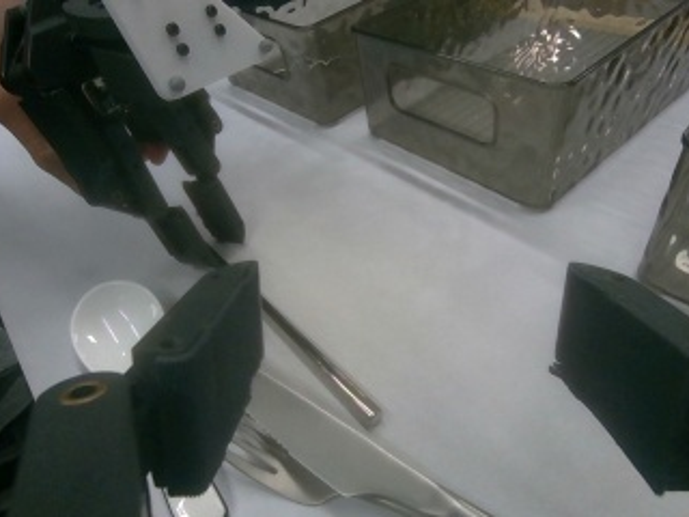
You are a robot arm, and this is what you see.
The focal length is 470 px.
* **distance from camera to the spot at pixel (82, 37) (centimeters):** 18
* **measured depth of the spot at pixel (319, 29) (centimeters):** 32
* **which farther the spot at pixel (455, 446) vs the spot at pixel (616, 315):** spot at pixel (455, 446)
* **the spot at pixel (625, 429) z distance from camera (centimeters):** 8
* **the spot at pixel (216, 225) distance from lens (centimeters):** 28
* **estimated depth of the spot at pixel (522, 91) (centimeters):** 22
